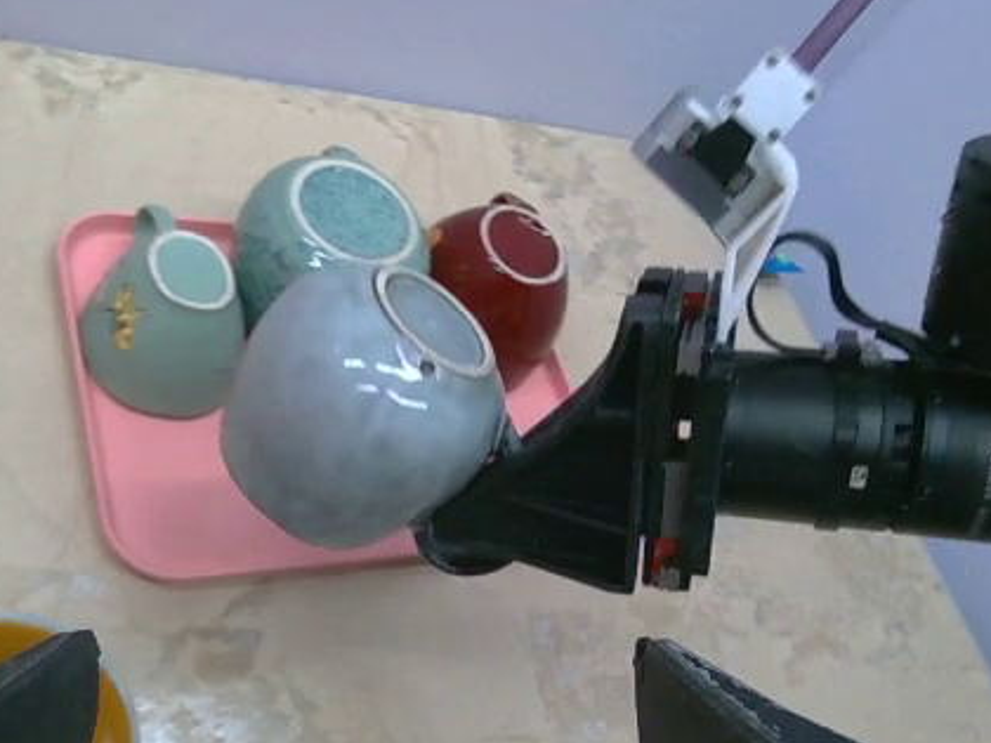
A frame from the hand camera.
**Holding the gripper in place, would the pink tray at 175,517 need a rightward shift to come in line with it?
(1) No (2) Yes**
(2) Yes

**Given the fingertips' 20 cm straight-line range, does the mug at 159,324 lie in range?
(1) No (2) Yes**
(1) No

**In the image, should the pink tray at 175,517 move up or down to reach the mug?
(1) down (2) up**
(2) up

